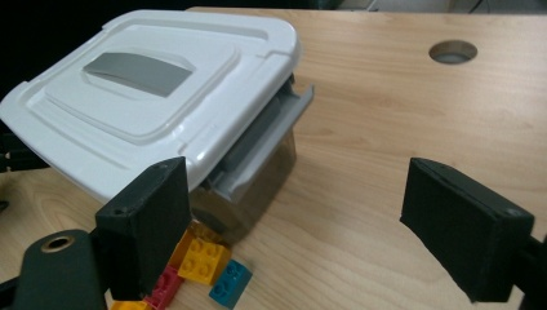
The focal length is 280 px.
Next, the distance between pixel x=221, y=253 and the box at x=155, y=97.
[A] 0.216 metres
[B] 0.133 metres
B
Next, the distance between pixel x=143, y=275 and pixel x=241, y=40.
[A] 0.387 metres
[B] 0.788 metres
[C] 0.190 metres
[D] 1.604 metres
C
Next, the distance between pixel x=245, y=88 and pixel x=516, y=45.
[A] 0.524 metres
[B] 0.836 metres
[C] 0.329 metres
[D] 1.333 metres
C
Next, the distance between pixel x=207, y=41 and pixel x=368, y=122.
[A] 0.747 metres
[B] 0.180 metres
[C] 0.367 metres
B
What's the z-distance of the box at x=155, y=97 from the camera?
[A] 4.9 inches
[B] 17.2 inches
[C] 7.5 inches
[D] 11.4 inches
C
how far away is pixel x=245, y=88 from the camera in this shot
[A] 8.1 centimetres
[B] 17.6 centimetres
B
